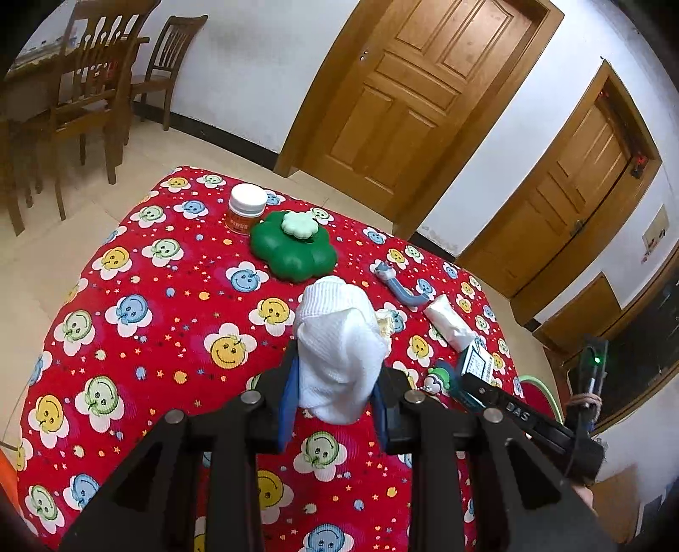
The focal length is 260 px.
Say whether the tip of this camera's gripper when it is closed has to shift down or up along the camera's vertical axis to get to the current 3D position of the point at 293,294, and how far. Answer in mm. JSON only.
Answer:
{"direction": "up", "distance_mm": 22}

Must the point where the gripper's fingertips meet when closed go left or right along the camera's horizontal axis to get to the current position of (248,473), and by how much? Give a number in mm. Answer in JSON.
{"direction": "left", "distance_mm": 21}

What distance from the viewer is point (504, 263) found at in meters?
1.798

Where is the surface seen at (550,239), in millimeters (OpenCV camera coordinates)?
(1708, -329, 1556)

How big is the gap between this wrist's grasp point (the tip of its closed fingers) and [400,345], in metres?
0.148

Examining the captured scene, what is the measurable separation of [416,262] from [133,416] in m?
0.394

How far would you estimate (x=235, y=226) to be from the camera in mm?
258

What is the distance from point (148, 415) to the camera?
0.118m

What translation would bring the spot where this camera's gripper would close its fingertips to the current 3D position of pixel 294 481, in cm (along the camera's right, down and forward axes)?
(-2.8, 9.8, 0.4)

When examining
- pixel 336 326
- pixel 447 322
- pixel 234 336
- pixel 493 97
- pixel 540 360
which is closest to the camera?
pixel 336 326

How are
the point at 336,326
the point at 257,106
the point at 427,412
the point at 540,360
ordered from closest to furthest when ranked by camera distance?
the point at 427,412, the point at 336,326, the point at 257,106, the point at 540,360

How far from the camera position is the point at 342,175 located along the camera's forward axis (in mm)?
1673

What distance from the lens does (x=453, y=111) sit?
1.220 meters

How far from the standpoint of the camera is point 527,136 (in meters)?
1.006

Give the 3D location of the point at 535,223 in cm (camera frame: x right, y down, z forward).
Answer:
(149.8, -42.9, 152.0)

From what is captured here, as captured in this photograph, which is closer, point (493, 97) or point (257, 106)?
point (493, 97)

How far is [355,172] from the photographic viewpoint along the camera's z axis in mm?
1644

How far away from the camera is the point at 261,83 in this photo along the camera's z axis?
3.890 feet

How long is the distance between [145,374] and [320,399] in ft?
0.419

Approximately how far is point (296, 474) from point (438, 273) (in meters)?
0.360

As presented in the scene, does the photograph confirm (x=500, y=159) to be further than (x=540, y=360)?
No

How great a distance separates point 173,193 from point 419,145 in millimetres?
1557

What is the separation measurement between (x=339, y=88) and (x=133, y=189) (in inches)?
51.45

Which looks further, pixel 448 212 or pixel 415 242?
pixel 415 242

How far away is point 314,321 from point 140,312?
0.150 m

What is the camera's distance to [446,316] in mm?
295

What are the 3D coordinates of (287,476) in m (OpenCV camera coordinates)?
(-0.033, 0.129, 0.135)
